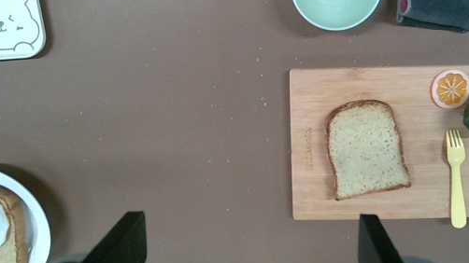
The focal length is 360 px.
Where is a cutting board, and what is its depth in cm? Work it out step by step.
Position in the image: (318, 89)
Endpoints: (403, 67), (406, 217)
Size in pixels = sqrt((406 - 403)^2 + (217 - 67)^2) = 150 px
True size ≈ 23.6 cm
Distance = focal length * true size / size in pixels = 360 * 23.6 / 150 = 56.6 cm
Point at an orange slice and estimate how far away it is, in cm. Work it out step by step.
Position in the image: (450, 87)
Endpoints: (451, 70), (451, 108)
Size in pixels = 108 - 70 = 38 px
True size ≈ 5.6 cm
Distance = focal length * true size / size in pixels = 360 * 5.6 / 38 = 53.1 cm
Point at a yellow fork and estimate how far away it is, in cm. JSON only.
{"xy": [455, 145], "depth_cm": 52.8}
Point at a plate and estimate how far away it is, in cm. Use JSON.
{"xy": [37, 225], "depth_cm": 57.0}
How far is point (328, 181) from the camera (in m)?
0.555
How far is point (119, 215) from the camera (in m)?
0.593
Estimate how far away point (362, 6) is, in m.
0.480
